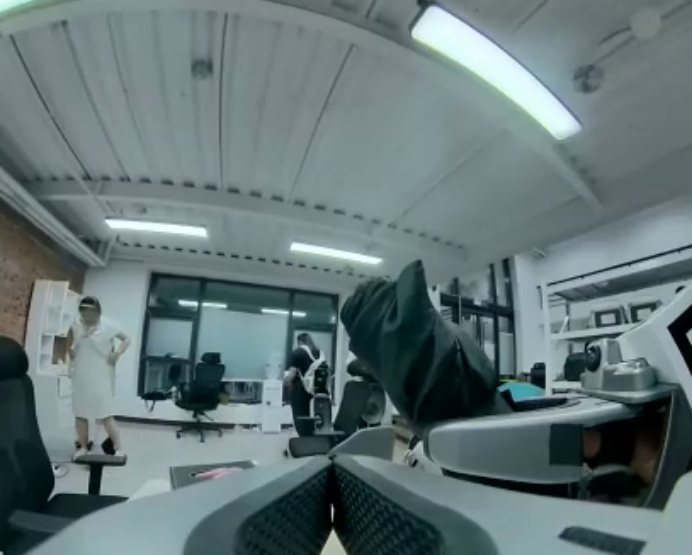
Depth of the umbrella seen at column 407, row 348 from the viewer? 14.5 centimetres.
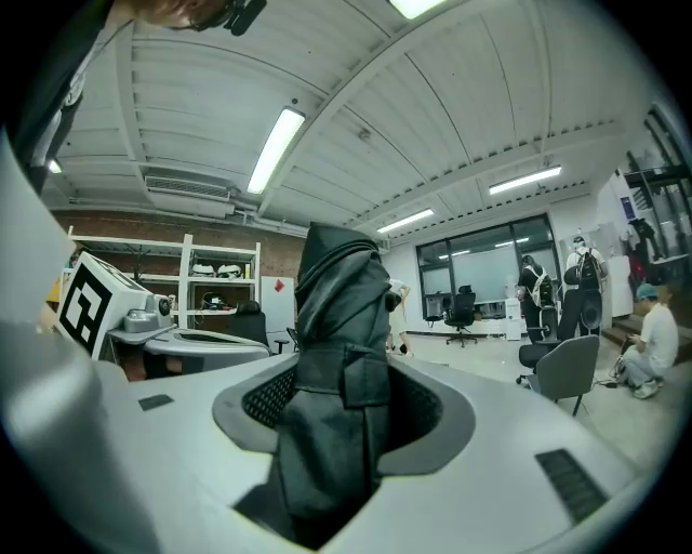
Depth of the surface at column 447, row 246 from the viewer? 388.3 centimetres.
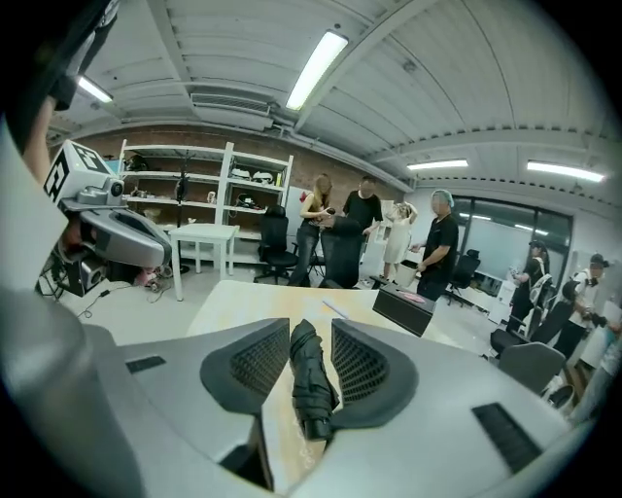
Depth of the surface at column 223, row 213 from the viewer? 207.9 centimetres.
